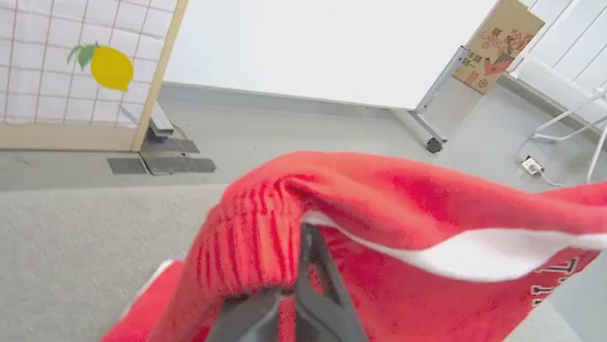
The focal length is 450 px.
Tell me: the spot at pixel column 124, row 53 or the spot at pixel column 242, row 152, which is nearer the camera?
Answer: the spot at pixel column 124, row 53
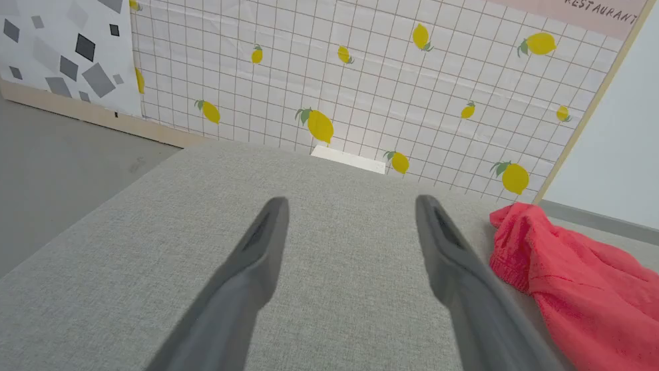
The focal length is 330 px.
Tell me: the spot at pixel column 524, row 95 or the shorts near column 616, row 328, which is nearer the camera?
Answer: the shorts near column 616, row 328
